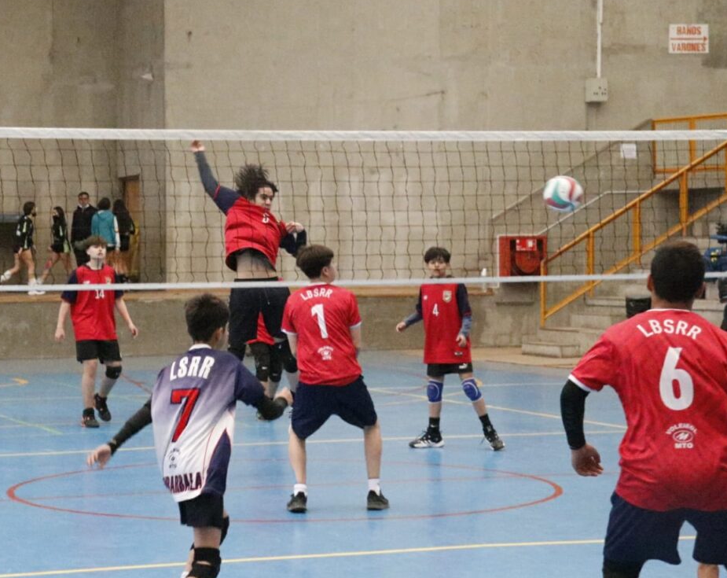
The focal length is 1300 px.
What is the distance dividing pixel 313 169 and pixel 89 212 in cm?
390

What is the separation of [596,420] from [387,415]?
2.14 metres

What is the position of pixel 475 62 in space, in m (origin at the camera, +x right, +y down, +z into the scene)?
(1.96, -3.97, 22.88)

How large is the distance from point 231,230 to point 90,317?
247 cm

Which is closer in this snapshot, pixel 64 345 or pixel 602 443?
pixel 602 443

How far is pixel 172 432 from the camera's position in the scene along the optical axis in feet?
17.4

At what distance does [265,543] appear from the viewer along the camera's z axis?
7276 mm

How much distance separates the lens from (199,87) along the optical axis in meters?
22.8

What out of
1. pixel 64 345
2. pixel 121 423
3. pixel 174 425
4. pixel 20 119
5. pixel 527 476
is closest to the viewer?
pixel 174 425

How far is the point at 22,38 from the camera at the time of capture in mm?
25065

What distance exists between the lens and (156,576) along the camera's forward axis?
651 centimetres

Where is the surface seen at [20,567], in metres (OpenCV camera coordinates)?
(-1.77, 1.43, 6.72)

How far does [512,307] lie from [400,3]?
5622mm

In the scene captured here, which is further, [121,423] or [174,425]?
[121,423]

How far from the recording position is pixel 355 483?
9325 mm

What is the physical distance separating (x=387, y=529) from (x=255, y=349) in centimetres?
460

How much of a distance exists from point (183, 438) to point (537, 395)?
1043 centimetres

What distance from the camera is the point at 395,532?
24.8 ft

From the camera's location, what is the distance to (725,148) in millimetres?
22221

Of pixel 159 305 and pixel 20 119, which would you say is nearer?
pixel 159 305

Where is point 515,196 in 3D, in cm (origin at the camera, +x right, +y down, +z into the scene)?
(270, -165, 2322)

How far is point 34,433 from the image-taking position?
12.2 metres

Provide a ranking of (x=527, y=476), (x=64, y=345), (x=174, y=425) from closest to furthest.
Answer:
(x=174, y=425) < (x=527, y=476) < (x=64, y=345)
